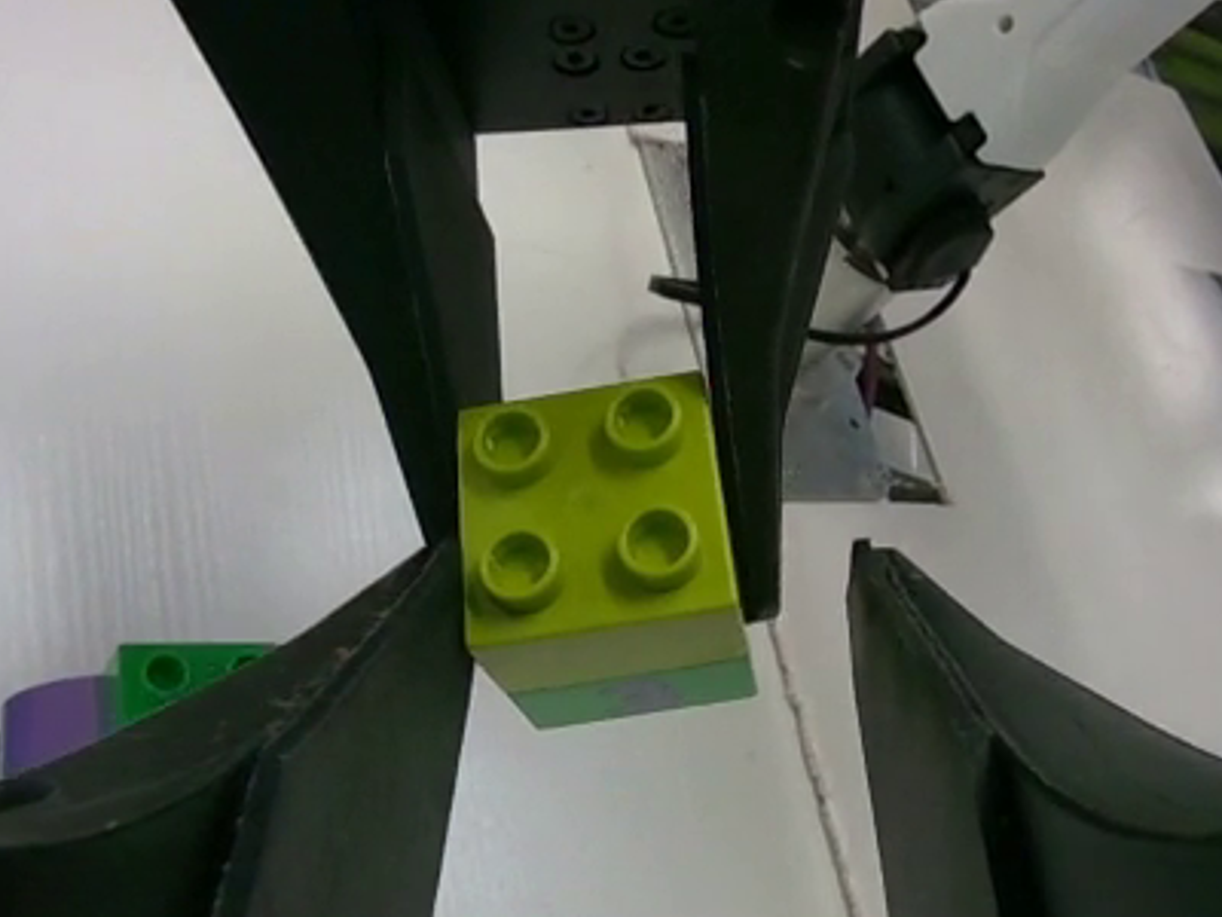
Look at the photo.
The green brick @ [591, 493] is how far from the camera? Round it.
Answer:
14 centimetres
What does the green brick @ [591, 493] measure across? Round it.
Answer:
3 centimetres
